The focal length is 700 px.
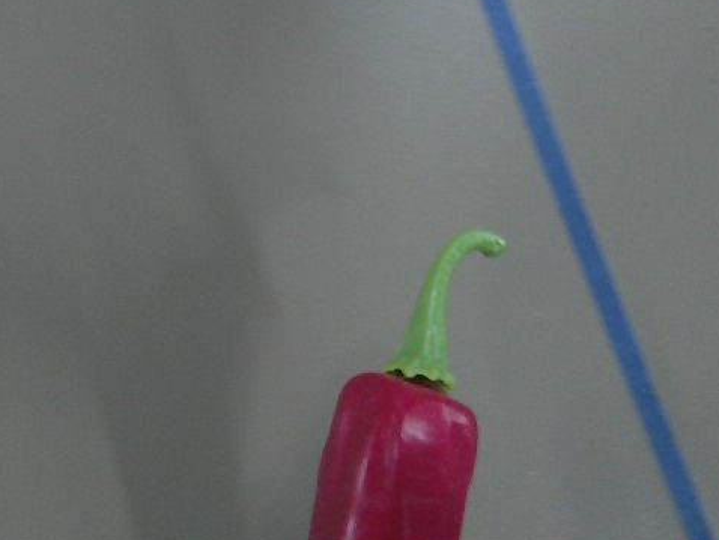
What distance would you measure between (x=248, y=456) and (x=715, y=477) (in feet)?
0.566

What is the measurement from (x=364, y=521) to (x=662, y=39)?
0.769 feet

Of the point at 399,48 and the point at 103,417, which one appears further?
the point at 399,48

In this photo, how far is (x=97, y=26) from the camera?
0.858 ft

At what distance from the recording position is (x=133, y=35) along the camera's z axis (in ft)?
0.865

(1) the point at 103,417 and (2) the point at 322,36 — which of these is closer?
(1) the point at 103,417

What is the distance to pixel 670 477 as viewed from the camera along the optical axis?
0.269 m

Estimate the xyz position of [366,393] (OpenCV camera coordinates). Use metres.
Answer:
(0.001, 0.026, 0.147)

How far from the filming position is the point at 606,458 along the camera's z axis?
0.263 m

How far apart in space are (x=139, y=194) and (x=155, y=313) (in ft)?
0.148

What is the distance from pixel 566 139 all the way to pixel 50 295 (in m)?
0.204

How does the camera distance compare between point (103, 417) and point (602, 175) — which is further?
point (602, 175)

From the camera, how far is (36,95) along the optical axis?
25.8cm

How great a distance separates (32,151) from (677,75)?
0.252 metres

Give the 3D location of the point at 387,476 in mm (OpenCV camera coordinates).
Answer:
(5, 40, 139)

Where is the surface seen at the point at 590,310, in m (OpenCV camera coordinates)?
(0.087, 0.015, 0.267)

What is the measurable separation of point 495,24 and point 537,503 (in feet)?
0.599

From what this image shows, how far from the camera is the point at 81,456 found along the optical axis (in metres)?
0.246

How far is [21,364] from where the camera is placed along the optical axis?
0.250 meters

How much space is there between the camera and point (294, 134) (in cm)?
26.6

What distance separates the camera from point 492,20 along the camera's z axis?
275 mm
